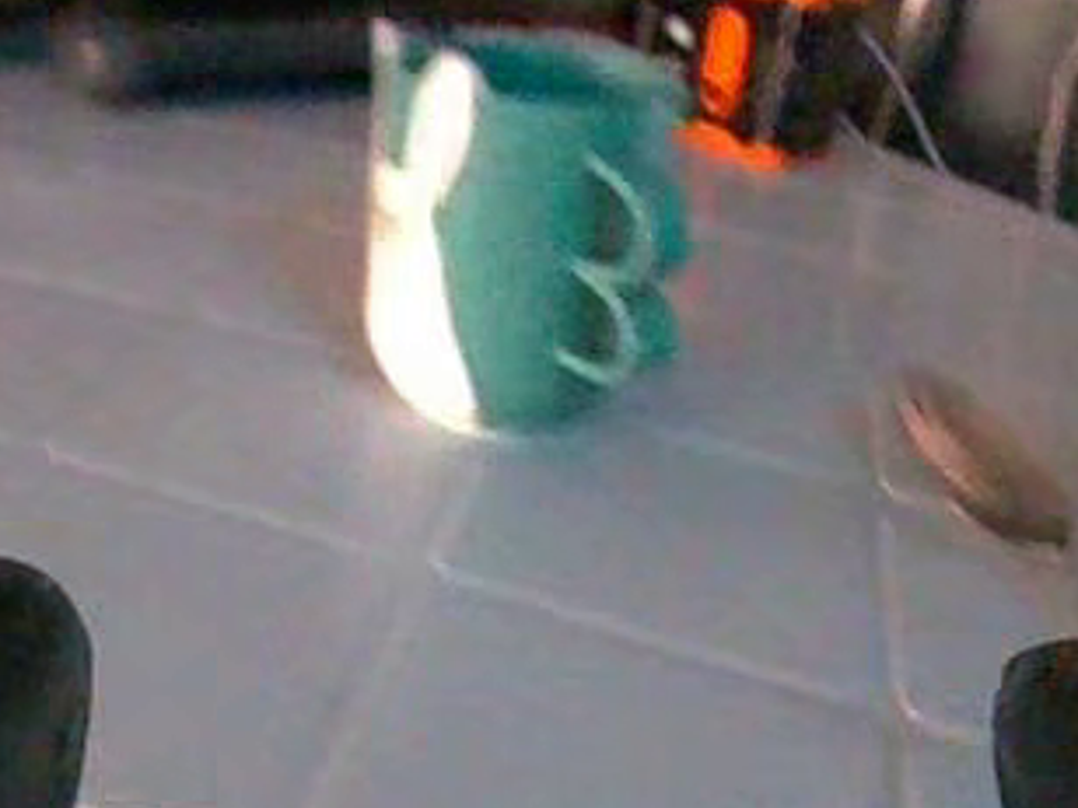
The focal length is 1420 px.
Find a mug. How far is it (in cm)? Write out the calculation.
Location: (530, 218)
Edge pixels: (372, 225), (686, 237)
Size in pixels = sqrt((686 - 372)**2 + (237 - 225)**2) = 314 px
Real size ~ 8.3 cm
Distance from the camera = focal length * real size / size in pixels = 1420 * 8.3 / 314 = 37.5 cm
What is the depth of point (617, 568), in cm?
33.4
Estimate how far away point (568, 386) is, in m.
0.38
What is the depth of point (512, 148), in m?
0.34
